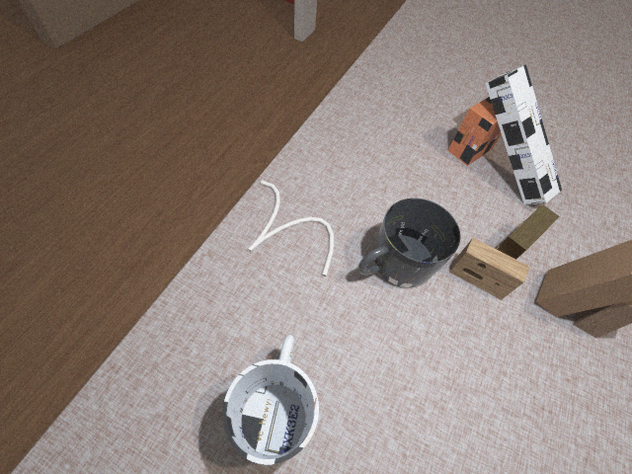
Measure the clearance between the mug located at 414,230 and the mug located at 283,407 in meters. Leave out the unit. 0.119
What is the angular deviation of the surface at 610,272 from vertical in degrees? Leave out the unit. 15
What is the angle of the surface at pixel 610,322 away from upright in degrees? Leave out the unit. 0
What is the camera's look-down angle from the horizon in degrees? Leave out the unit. 58
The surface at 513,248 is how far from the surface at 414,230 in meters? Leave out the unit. 0.130
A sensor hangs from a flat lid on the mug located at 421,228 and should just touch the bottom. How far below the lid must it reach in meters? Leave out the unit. 0.079
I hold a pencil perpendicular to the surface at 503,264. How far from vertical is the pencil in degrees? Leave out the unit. 1
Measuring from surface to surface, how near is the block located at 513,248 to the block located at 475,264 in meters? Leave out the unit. 0.020
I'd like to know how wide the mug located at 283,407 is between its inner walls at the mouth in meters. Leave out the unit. 0.079
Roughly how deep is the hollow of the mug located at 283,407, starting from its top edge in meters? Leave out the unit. 0.079
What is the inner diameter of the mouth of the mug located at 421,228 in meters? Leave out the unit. 0.093
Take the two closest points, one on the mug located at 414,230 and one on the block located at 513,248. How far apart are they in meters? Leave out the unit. 0.078
